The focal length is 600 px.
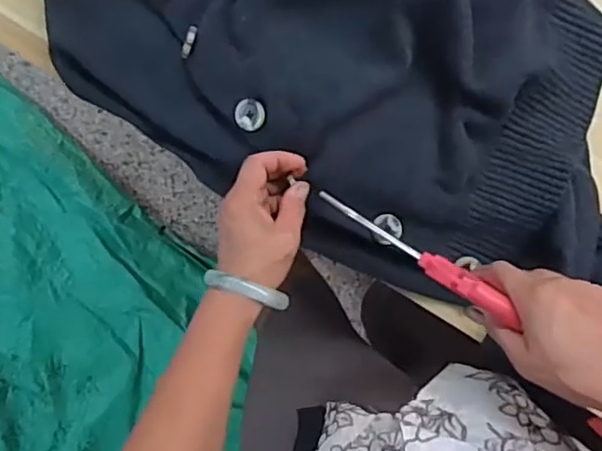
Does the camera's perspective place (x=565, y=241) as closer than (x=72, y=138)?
Yes

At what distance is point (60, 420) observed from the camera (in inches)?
53.22

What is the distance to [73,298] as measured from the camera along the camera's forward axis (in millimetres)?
1327

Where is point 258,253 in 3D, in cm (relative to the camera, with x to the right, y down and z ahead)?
(-3.3, 2.2, 46.1)

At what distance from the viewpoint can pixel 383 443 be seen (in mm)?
418

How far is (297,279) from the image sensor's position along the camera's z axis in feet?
2.645

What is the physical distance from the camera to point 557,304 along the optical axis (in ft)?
1.287

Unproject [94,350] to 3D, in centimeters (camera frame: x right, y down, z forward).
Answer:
(-46.7, 28.3, 134.2)

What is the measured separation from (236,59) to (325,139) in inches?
3.94

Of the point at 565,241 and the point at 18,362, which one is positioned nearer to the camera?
the point at 565,241

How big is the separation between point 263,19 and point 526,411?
37.9 cm

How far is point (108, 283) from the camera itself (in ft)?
4.282

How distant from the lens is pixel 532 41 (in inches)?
18.66

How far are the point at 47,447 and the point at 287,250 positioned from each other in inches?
45.67

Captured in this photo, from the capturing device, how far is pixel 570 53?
0.489 m

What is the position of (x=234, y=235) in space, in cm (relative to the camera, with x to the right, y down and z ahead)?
(-5.1, 0.8, 45.9)

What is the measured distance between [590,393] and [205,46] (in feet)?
1.270

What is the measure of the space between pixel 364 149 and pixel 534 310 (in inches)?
7.85

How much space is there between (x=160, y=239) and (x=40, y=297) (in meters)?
0.308

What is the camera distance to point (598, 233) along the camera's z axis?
20.52 inches
